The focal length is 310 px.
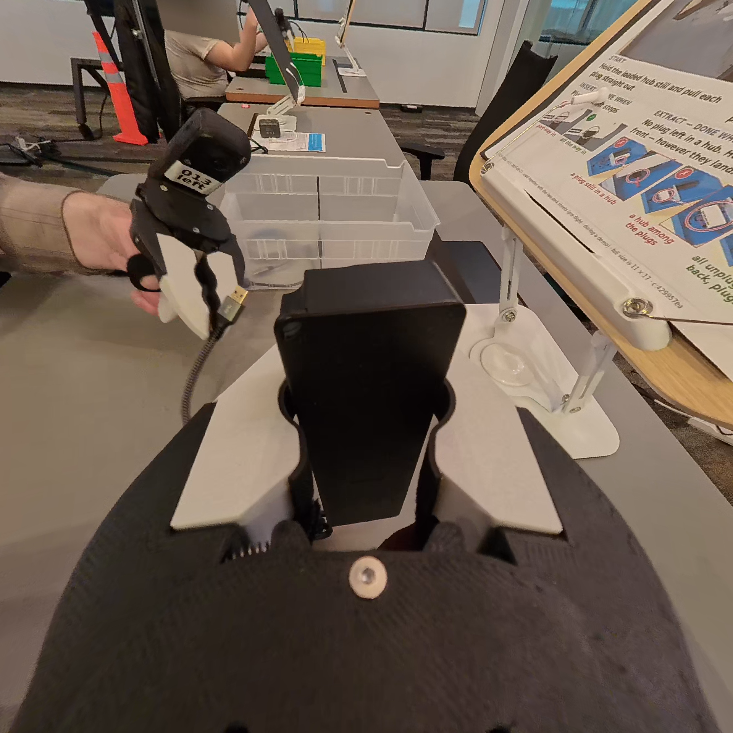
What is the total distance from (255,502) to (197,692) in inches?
1.13

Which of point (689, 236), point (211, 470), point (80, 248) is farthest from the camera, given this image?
point (80, 248)

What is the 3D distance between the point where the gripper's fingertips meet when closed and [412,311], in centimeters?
7.8

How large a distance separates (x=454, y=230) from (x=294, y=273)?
1.080 ft

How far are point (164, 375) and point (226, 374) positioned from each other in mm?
63

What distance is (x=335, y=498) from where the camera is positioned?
135 mm

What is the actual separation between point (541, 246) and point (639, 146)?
0.275 feet

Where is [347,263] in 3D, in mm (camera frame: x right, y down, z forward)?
(-24, -135, 404)

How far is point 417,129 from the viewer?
3708 mm

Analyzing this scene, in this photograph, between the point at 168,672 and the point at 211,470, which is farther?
the point at 211,470

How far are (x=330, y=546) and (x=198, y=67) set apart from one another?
235.4 cm

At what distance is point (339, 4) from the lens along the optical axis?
11.745 ft

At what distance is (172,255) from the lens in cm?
25.2

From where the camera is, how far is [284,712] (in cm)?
3.7

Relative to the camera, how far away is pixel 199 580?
0.161 ft

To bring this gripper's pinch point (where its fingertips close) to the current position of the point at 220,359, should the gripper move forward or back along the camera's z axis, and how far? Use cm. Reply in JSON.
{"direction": "forward", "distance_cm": 19.2}

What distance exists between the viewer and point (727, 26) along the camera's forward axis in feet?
0.652

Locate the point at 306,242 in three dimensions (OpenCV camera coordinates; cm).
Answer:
(-7.2, -14.9, 37.0)

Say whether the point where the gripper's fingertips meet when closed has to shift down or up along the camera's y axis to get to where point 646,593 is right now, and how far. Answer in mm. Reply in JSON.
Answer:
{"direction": "down", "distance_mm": 53}

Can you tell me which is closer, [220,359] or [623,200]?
[623,200]

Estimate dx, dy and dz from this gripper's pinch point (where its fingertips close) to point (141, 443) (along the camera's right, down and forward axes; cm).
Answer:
(-20.4, 8.4, 12.5)

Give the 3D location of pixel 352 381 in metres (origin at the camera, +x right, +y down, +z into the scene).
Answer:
(-0.004, 0.004, 0.089)

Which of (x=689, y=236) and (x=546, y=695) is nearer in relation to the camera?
(x=546, y=695)

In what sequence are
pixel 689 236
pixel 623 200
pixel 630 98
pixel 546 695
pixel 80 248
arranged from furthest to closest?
pixel 80 248 → pixel 630 98 → pixel 623 200 → pixel 689 236 → pixel 546 695

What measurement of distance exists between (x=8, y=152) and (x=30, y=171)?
1.180 feet

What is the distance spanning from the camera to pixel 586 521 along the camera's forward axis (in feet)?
0.203

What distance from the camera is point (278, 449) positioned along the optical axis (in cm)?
7.6
